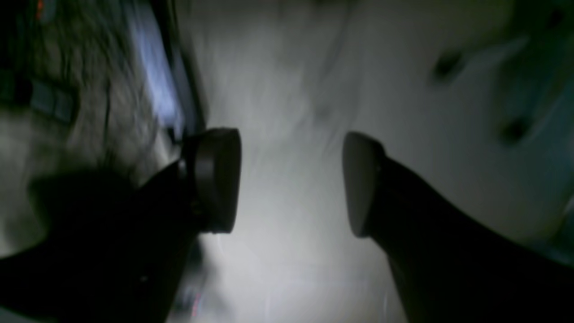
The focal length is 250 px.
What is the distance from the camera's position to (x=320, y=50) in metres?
0.180

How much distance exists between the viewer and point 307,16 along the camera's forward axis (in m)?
0.172

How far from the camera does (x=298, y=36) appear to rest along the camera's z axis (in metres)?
0.177
